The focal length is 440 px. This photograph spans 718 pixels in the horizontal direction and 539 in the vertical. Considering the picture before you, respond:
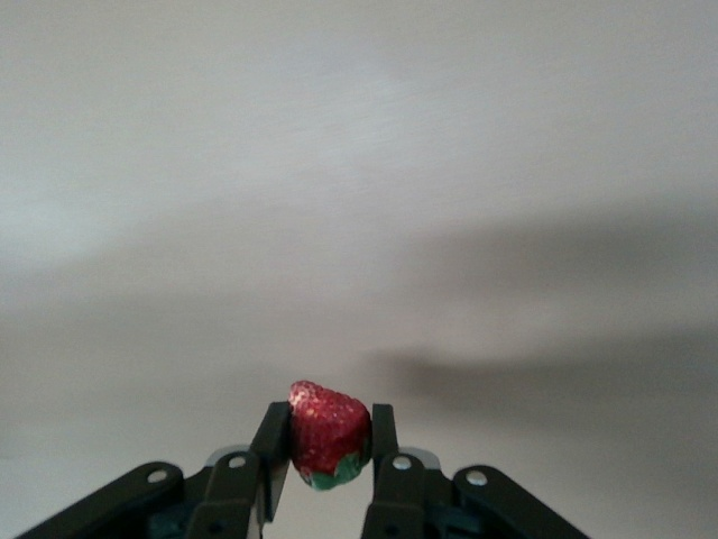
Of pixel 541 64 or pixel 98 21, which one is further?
pixel 98 21

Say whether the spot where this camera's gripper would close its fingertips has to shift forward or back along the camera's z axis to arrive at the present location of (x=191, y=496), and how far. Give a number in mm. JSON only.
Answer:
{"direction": "back", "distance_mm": 53}

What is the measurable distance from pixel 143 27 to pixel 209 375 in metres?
0.190

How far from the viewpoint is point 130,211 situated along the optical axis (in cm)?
24.5

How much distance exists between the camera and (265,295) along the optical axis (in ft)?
0.763

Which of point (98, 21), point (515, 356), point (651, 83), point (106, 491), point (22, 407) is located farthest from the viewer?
point (22, 407)

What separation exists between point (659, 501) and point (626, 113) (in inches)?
6.90

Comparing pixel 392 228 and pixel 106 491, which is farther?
pixel 392 228

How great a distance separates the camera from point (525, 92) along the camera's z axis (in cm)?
18.3

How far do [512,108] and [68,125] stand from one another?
23.9 cm

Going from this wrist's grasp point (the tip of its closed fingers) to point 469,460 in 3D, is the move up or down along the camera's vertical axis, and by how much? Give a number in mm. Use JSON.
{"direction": "down", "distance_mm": 36}

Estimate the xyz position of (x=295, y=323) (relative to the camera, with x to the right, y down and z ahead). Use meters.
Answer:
(-0.035, 0.028, 0.231)

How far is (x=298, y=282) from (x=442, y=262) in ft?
0.244

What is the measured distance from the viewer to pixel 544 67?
17.9 centimetres

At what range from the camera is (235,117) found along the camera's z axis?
0.715 feet

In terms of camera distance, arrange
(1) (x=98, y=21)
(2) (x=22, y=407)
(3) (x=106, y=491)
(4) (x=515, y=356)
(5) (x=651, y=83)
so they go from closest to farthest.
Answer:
(3) (x=106, y=491)
(5) (x=651, y=83)
(4) (x=515, y=356)
(1) (x=98, y=21)
(2) (x=22, y=407)

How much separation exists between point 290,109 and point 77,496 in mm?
299

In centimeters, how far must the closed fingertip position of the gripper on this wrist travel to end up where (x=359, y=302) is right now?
7.1

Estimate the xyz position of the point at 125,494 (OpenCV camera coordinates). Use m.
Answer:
(-0.057, 0.053, 0.103)

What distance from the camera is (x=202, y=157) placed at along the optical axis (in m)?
0.227

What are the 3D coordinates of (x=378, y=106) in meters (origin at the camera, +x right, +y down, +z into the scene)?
(0.008, -0.076, 0.199)

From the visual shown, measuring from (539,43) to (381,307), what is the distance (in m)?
0.134

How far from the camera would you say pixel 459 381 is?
0.213m

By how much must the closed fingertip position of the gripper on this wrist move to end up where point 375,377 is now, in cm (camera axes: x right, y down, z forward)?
(1.8, -0.5, 6.1)

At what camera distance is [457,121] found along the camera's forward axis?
192 mm

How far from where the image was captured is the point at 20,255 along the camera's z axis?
272 mm
